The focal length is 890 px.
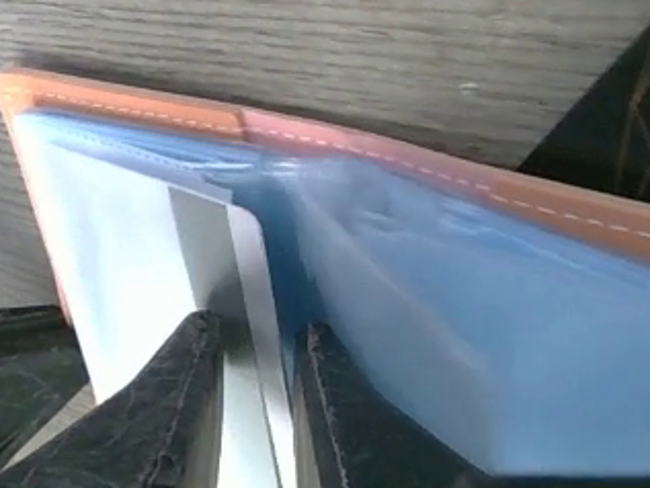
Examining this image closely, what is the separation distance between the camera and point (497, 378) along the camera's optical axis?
0.125m

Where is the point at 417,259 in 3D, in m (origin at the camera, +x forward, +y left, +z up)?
(0.125, -0.013, -0.002)

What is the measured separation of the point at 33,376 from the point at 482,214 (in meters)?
0.113

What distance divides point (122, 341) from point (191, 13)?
72 millimetres

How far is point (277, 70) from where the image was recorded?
0.133m

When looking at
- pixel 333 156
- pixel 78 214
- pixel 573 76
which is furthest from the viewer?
pixel 78 214

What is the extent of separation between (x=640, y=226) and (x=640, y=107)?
0.045 ft

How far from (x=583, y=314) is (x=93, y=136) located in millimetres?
88

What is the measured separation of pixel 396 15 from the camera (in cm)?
11.7

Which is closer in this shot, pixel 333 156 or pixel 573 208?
pixel 573 208

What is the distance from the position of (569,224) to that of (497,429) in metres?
0.034

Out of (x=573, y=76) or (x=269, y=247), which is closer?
(x=573, y=76)

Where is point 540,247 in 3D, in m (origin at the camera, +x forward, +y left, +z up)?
(0.112, -0.027, 0.000)

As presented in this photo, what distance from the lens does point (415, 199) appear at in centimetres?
12.2

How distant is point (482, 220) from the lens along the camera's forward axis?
0.116 m

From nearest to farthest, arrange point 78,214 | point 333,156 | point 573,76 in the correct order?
point 573,76 < point 333,156 < point 78,214

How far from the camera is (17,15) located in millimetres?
163

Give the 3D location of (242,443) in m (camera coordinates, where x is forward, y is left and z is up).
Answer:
(0.169, 0.016, -0.038)

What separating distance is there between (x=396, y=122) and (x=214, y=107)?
0.105 ft

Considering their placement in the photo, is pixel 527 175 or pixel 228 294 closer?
pixel 527 175

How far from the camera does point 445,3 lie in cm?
11.2

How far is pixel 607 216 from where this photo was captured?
108mm

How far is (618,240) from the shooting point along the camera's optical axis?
0.355 feet
